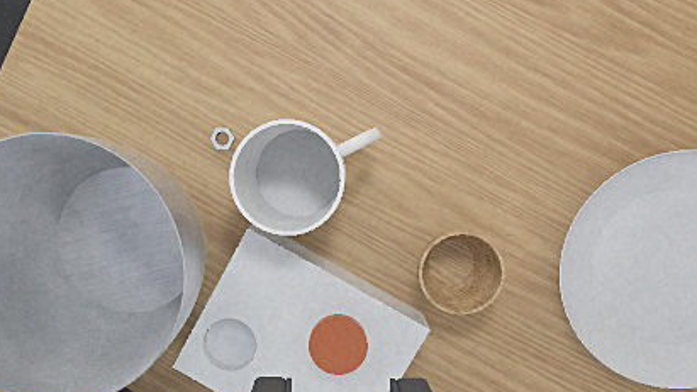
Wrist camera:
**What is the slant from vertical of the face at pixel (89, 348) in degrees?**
11°

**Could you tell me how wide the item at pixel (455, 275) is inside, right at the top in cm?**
7 cm

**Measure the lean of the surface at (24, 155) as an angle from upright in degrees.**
6°

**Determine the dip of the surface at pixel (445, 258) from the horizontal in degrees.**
0°

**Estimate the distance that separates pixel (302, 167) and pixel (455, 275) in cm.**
17 cm

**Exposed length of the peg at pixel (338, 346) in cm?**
1 cm

